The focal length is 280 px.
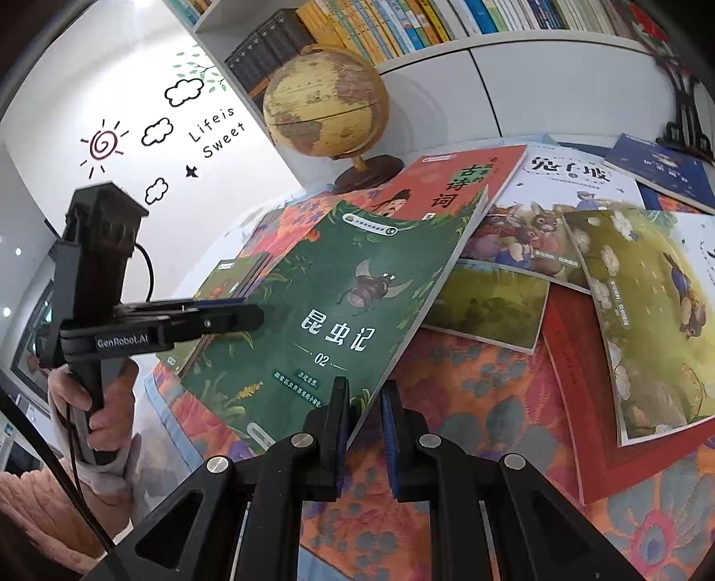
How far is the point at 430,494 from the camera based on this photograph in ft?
0.216

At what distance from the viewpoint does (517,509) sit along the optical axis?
4.7 cm

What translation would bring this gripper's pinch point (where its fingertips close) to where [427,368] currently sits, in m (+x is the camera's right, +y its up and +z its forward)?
(0.040, 0.004, 0.037)

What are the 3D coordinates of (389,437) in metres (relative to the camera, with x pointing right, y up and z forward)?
(0.009, -0.040, 0.085)

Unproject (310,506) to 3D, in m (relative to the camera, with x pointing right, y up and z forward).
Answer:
(-0.031, -0.118, 0.140)

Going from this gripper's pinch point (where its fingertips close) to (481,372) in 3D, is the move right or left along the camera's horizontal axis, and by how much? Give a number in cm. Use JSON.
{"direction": "right", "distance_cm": 6.9}

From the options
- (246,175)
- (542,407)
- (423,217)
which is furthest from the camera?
(246,175)

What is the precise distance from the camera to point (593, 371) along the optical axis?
0.350ft

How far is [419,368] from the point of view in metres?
0.169

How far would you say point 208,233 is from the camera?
1497 millimetres

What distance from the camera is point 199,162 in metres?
1.337

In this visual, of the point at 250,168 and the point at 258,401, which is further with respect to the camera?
the point at 250,168

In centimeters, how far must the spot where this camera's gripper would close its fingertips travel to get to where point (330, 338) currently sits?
5.7

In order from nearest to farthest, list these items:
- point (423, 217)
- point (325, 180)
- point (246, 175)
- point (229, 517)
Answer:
point (229, 517) → point (423, 217) → point (325, 180) → point (246, 175)

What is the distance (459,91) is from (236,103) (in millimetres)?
1949

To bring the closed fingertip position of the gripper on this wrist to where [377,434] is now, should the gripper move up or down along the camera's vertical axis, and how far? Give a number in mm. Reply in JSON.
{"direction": "down", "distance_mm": 33}

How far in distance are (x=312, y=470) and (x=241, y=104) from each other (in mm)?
2304

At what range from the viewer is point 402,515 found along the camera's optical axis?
0.378 ft

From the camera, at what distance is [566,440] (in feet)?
0.321

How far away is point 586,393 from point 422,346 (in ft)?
0.358

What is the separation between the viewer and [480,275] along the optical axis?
17.1 centimetres

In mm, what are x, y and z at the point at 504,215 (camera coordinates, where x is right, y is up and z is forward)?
(115, 81, 188)

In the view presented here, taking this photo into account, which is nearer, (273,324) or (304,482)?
(304,482)

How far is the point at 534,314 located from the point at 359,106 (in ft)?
1.148

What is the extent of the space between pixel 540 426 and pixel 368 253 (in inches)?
6.51

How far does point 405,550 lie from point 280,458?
9.6 cm

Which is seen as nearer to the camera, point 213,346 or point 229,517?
point 229,517
